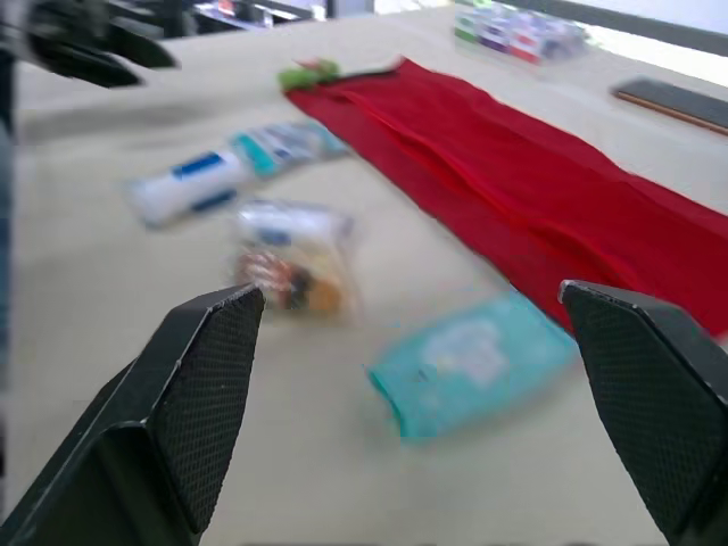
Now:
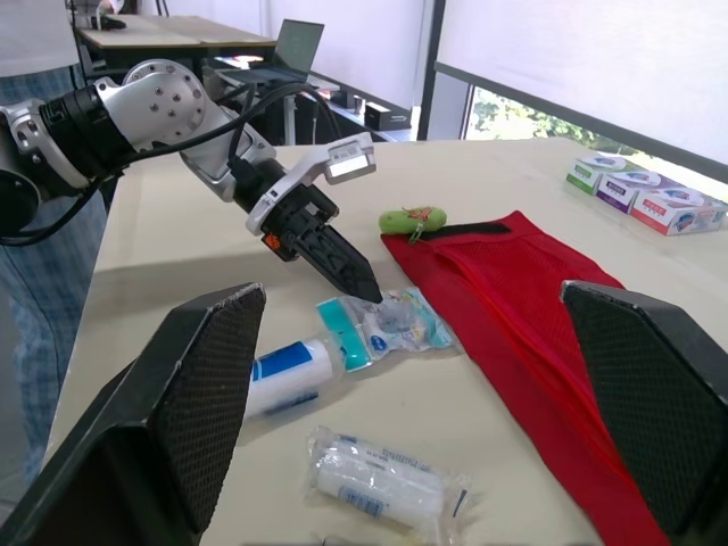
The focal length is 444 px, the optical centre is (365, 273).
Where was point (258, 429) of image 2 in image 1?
[189, 222]
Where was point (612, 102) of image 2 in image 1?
out of view
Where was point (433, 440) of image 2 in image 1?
[332, 206]
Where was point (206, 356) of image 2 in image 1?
on the gripper
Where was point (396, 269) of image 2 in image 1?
[298, 111]
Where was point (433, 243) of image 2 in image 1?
[329, 89]
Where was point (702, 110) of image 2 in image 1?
out of view
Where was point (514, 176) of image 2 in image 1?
[407, 38]
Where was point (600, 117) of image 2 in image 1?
out of view
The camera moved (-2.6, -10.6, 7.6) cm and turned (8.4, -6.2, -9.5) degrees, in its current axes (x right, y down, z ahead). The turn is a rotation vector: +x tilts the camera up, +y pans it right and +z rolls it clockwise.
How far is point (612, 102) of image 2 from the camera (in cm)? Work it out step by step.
Same point in image 1: out of view, so can't triangulate
Estimated depth ~ 89.5 cm
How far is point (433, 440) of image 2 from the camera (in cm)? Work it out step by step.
Same point in image 1: (332, 206)
Lens distortion: small
Without the rotation = (332, 206) rotated by (-8.4, 6.2, 9.5) degrees = (386, 271)
Shift in y = 271 - 440 = -169 px
Pixels from centre = 271 - 273 = -2 px
Depth = (focal length * move down - pixels from centre * move ahead) / shift = (444 * (-10.6) - (-2) * 7.6) / (-169) = (-4706.4 - (-15.2)) / (-169) = -4691.2 / (-169) = 27.8 cm
